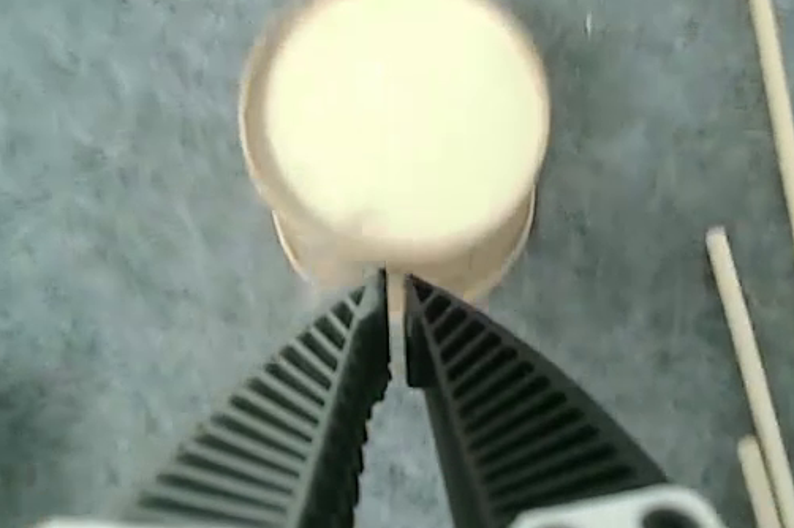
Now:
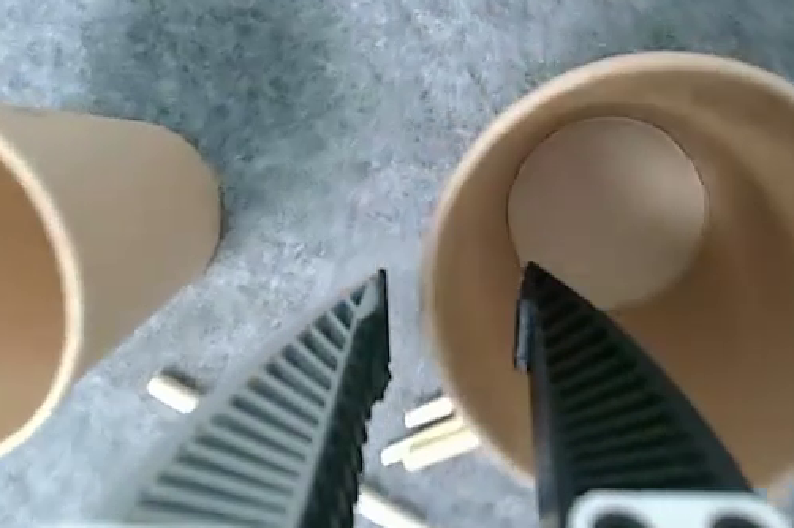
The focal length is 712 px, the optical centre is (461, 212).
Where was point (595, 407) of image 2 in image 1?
on the gripper
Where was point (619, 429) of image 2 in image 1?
on the gripper
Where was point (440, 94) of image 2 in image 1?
hidden
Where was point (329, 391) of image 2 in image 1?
on the gripper
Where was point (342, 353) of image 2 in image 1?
on the gripper
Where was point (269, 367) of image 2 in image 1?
on the gripper
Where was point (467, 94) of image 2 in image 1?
hidden
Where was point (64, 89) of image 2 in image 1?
out of view
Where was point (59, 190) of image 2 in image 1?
out of view
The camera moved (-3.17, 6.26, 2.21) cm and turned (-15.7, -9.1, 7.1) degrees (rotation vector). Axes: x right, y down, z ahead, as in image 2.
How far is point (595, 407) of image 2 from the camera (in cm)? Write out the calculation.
Match in image 1: it moves with the camera, so can't triangulate
Depth by eye ≈ 9.7 cm
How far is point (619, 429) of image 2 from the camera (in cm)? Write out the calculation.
Match in image 1: it moves with the camera, so can't triangulate
Depth by eye ≈ 9.2 cm
